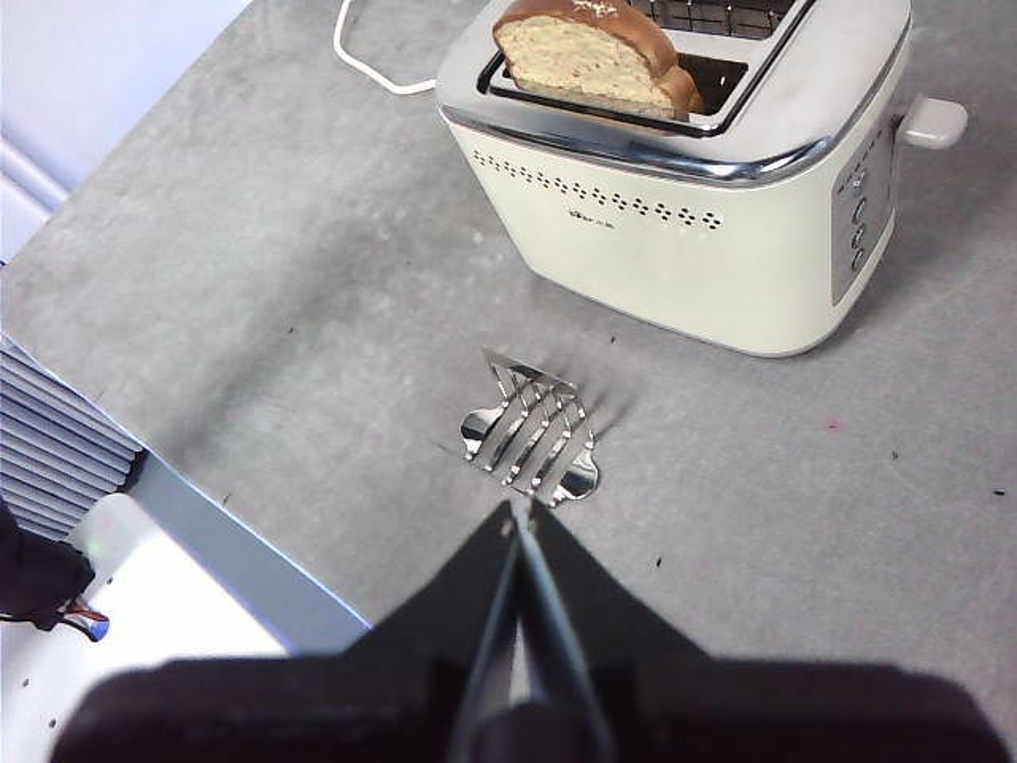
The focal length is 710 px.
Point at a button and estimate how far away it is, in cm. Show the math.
Position in the image: (936, 121)
Endpoints: (929, 147), (937, 99)
Span in pixels = √((937 - 929)² + (147 - 99)²) = 49 px
Actual span ≈ 2.5 cm
Depth = focal length × actual span / span in pixels = 710 × 2.5 / 49 = 36.2 cm
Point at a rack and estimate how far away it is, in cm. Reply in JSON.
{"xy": [533, 426], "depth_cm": 50.3}
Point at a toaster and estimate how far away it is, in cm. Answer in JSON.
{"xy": [699, 193], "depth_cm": 33.9}
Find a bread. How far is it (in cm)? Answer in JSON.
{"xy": [593, 54], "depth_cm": 35.1}
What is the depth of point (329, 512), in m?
0.527
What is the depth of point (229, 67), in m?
0.900
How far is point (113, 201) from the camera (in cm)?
84.1
